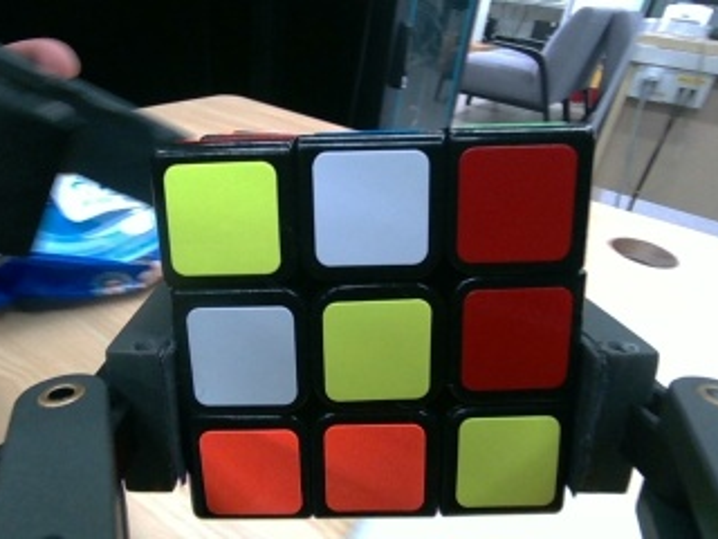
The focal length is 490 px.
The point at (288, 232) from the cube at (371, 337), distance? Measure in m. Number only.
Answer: 0.018
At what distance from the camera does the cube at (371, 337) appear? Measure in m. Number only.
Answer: 0.067
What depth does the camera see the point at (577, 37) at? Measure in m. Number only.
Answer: 3.195
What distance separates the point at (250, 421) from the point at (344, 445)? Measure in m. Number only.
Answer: 0.014
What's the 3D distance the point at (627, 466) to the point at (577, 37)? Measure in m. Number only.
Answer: 3.714
